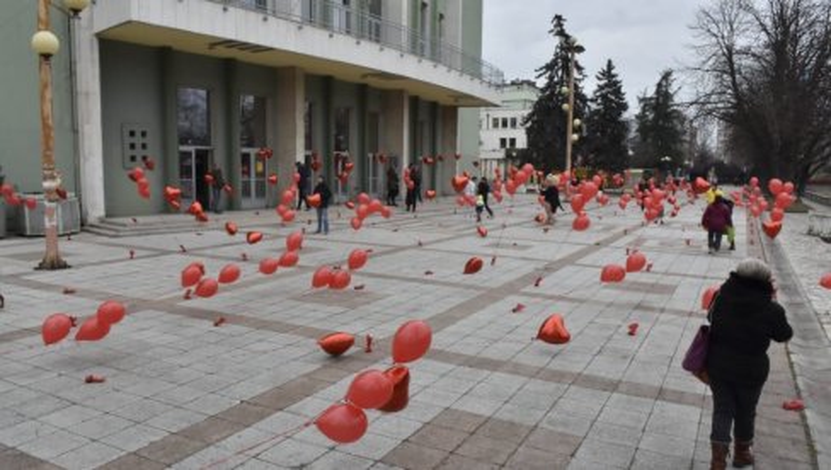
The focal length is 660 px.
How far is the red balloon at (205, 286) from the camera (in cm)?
931.2
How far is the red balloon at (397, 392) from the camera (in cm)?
494.5
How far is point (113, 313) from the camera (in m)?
7.090
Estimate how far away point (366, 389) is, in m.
4.254
